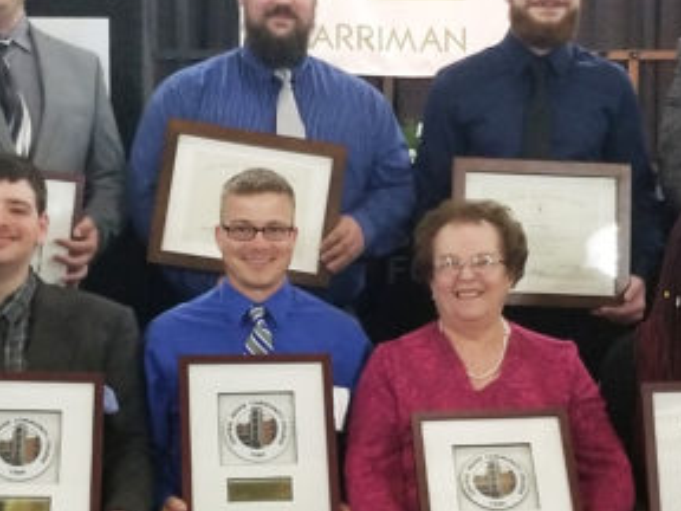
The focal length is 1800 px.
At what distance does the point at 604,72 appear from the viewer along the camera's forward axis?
4.71 meters

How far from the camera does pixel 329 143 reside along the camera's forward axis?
448cm

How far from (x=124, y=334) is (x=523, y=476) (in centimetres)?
93

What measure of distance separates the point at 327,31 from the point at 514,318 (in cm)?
299

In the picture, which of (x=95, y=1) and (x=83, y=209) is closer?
(x=83, y=209)

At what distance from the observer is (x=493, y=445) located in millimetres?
3707

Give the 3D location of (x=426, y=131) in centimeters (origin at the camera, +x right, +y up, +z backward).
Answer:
(23, 32, -471)

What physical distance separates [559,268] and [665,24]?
3.81 m

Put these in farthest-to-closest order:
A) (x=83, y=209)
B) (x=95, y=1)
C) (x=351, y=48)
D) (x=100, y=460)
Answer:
(x=351, y=48)
(x=95, y=1)
(x=83, y=209)
(x=100, y=460)

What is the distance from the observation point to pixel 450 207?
3.90m

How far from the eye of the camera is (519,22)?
468cm

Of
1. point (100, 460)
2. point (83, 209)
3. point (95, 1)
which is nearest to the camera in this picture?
point (100, 460)

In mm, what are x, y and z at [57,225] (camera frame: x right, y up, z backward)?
(-695, 72, -4441)

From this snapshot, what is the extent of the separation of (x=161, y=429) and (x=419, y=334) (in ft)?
2.01

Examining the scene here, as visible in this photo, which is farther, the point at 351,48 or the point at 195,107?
the point at 351,48

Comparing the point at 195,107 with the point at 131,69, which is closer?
the point at 195,107

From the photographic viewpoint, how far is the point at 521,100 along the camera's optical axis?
4.66m

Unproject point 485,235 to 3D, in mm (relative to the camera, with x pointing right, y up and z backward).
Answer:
(312, 43, -3848)

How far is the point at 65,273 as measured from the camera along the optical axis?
4.43 meters

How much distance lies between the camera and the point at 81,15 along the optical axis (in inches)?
220

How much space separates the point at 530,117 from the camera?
4.64 metres

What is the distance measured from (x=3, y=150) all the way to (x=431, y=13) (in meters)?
3.32

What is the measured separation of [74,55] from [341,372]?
1.31m
